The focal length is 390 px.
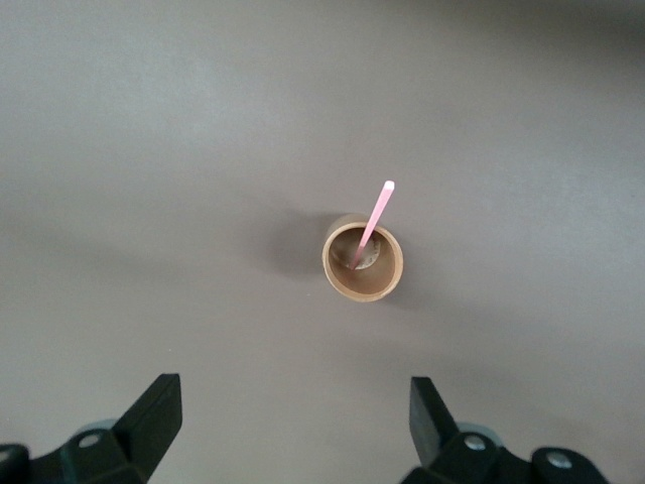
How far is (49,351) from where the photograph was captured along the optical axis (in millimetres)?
552

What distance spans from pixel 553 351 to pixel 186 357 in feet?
1.685

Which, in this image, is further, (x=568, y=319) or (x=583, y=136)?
(x=568, y=319)

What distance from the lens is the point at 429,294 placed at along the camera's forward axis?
1.733 ft

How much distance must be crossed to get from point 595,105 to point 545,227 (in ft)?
0.531

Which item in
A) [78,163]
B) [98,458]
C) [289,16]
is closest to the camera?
[98,458]

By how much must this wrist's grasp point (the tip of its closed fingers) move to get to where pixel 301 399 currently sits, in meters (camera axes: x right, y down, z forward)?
(-0.023, 0.164, 0.393)

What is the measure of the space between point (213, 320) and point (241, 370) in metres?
0.083

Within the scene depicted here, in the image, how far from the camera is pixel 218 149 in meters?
0.503

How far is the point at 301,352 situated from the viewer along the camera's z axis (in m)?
0.545

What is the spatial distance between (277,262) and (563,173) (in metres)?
0.390

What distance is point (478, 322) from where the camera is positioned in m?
0.533

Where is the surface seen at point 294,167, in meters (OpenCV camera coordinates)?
(-0.039, -0.098, 0.505)

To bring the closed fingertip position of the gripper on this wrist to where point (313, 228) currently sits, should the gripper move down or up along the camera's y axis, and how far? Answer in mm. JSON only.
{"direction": "up", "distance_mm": 80}

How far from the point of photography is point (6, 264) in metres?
0.532

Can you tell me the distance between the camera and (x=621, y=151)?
494mm

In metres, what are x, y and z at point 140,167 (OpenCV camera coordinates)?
(-0.242, -0.099, 0.508)

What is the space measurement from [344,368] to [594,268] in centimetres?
36.4

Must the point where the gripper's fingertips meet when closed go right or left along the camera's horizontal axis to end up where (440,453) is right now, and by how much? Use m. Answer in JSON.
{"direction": "right", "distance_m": 0.042}

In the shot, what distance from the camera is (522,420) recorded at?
555 millimetres

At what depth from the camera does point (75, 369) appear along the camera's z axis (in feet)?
1.822

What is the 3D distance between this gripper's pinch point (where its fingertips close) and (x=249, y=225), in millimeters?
374

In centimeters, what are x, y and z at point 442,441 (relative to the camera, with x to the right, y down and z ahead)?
(3.4, 5.7, 11.3)

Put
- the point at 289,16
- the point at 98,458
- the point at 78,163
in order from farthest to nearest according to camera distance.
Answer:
the point at 78,163, the point at 289,16, the point at 98,458

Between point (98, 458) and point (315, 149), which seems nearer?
point (98, 458)

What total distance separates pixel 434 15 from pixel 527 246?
0.316m
